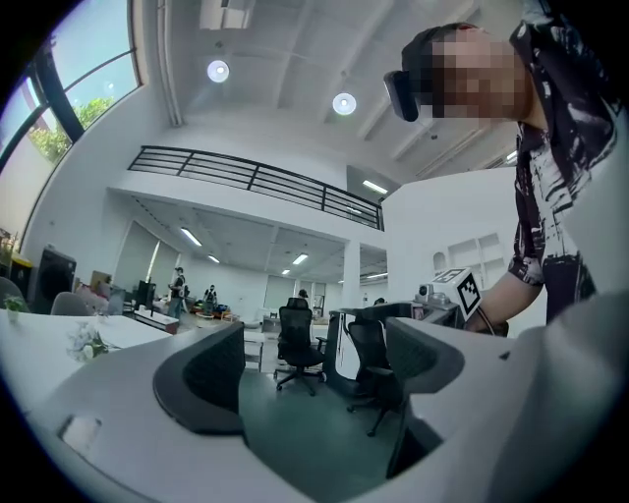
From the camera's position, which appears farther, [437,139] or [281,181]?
[437,139]

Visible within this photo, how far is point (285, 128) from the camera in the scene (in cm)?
356.2

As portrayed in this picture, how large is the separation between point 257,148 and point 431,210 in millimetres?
4143

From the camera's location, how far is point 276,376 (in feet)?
5.540

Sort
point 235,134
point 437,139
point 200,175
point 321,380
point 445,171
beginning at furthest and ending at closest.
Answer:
point 445,171 > point 437,139 > point 235,134 > point 200,175 > point 321,380

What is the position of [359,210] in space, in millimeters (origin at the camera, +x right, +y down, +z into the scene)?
(1042, -922, 3505)

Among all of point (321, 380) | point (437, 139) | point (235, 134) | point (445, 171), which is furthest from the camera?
point (445, 171)

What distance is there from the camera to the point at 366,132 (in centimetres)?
399.4

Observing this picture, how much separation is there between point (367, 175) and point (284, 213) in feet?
11.721

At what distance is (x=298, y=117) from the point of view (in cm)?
380.5

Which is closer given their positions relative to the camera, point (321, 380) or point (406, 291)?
point (321, 380)

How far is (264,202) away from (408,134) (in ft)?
17.096

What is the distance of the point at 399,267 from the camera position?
9.207 feet

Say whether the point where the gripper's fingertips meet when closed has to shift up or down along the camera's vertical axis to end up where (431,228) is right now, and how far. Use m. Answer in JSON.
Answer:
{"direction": "up", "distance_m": 0.411}

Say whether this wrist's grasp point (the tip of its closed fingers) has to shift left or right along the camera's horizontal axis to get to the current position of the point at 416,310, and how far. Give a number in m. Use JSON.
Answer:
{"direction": "right", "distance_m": 0.176}

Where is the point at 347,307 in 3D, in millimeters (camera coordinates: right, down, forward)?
(562, 1079, 2578)

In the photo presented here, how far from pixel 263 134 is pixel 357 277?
14.191 ft

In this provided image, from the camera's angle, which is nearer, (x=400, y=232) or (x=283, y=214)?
(x=283, y=214)

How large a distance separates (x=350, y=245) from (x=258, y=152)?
3.124m

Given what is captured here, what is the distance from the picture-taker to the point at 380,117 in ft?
11.602

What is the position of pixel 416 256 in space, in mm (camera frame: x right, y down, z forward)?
(1872, 164, 2489)

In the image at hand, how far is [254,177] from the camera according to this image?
2734 mm

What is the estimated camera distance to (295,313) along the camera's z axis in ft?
6.985

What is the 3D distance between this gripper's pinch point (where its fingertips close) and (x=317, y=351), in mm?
2237

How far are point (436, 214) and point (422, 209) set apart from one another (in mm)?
370

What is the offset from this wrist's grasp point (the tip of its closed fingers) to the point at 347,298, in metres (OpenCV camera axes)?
(0.564, 0.881, 2.546)

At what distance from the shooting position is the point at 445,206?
2055 mm
